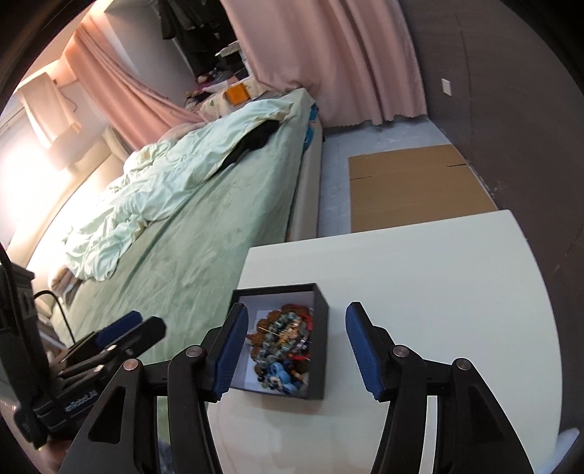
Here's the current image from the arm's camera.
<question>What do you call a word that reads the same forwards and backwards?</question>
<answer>A palindrome.</answer>
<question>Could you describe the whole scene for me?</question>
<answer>A black two-fingered gripper hangs over a white table, where a small dark-sided box holds a tangle of colourful beads or stones. A bed with green covers and a rumpled pale green cloth is on the left, with pink curtains behind it. A flat piece of brown cardboard lies beyond the table, beside a dark wall.</answer>
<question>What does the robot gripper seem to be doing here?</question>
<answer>It seems to be reaching toward the small box of beaded items, perhaps to pick up the box or something in it.</answer>
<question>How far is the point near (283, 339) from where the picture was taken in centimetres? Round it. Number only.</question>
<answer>23</answer>
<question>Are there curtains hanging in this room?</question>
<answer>Yes, pinkish ones.</answer>
